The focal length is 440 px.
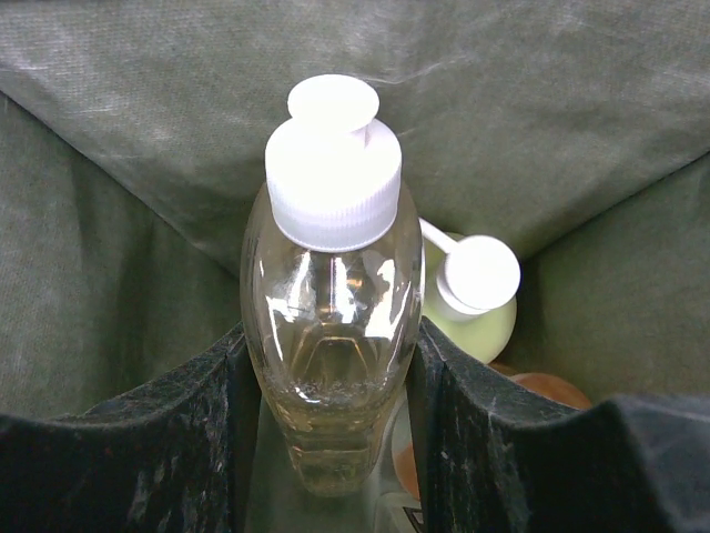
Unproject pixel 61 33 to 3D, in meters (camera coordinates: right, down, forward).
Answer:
(-0.059, -0.047, 0.086)

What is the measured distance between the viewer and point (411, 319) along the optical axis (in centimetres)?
10.9

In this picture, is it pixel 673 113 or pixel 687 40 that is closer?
pixel 687 40

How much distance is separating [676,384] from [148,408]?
0.449 ft

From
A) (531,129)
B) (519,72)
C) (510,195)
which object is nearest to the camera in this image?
(519,72)

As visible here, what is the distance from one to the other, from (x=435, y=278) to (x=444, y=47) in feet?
0.354

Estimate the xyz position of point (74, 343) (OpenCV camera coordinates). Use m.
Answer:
(-0.088, 0.023, 0.135)

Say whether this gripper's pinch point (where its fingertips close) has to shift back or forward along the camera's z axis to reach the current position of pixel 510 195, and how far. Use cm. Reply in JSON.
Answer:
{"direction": "forward", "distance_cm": 2.0}

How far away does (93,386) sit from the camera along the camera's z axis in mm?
147

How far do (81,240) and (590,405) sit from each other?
0.186 metres

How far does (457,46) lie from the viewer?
0.092 meters

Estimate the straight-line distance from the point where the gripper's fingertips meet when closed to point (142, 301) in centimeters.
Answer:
8.5

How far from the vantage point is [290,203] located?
8.6cm

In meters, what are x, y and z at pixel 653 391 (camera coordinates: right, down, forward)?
(0.091, 0.038, 0.133)

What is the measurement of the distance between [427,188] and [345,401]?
8.7cm

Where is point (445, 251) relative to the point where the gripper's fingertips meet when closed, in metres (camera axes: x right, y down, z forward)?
(0.042, -0.025, 0.023)

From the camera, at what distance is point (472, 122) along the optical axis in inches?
4.86

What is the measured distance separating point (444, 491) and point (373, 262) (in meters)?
0.049

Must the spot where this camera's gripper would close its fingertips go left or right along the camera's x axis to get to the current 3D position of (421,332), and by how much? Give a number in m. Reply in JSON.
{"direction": "right", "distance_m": 0.025}

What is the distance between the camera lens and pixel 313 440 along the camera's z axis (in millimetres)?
124

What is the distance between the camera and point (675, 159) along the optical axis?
0.428ft

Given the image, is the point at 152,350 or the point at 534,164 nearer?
the point at 534,164

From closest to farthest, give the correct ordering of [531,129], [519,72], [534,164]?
[519,72] < [531,129] < [534,164]

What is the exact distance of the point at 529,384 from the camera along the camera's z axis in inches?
6.74

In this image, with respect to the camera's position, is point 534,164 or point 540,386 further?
point 540,386

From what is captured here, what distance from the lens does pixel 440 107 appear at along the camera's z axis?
0.378 feet

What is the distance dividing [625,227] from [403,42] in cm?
11.0
